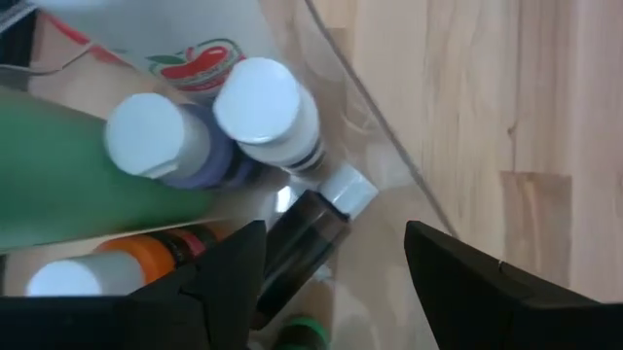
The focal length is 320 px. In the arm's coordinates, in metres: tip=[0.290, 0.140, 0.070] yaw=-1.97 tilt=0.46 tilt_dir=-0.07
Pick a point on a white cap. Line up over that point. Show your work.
White cap: at (102, 273)
Where the gripper would land: (352, 221)
Error right in the picture ~ -0.076 m
Error up in the picture ~ -0.013 m
Picture right, in the arm's axes = (cos(yaw), sin(yaw)) = (cos(-1.97), sin(-1.97)) = (-0.389, -0.921)
Picture up, in the arm's axes = (-sin(yaw), cos(yaw)) = (0.921, -0.389)
Move = error right * picture right + error up * picture up = -0.076 * (-0.389, -0.921) + (-0.013) * (0.921, -0.389) = (0.018, 0.075) m
Target = tip + move = (0.290, 0.140) + (0.018, 0.075) = (0.308, 0.215) m
Length of the move = sqrt(0.018**2 + 0.075**2) = 0.077 m
Lined up before moving (within 0.02 m)? 0.077 >= 0.02, so no
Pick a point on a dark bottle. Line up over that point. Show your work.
Dark bottle: at (308, 232)
Where the gripper would land: (352, 221)
Error right in the picture ~ -0.020 m
Error up in the picture ~ -0.004 m
Picture right, in the arm's axes = (cos(yaw), sin(yaw)) = (cos(-1.97), sin(-1.97)) = (-0.389, -0.921)
Picture up, in the arm's axes = (-sin(yaw), cos(yaw)) = (0.921, -0.389)
Move = error right * picture right + error up * picture up = -0.020 * (-0.389, -0.921) + (-0.004) * (0.921, -0.389) = (0.004, 0.020) m
Target = tip + move = (0.290, 0.140) + (0.004, 0.020) = (0.294, 0.160) m
Length of the move = sqrt(0.004**2 + 0.020**2) = 0.02040 m
Lined up before moving (within 0.02 m)? 0.02040 >= 0.02, so no
